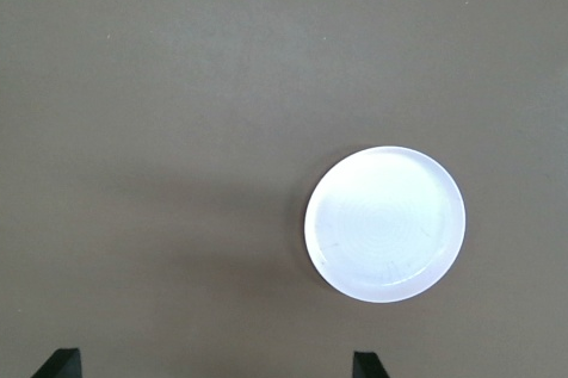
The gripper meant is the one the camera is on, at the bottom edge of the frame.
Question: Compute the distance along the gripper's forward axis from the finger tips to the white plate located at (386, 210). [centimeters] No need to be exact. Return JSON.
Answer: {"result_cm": 38}

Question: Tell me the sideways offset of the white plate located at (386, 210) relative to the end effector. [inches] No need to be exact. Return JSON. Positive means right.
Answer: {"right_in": 7}

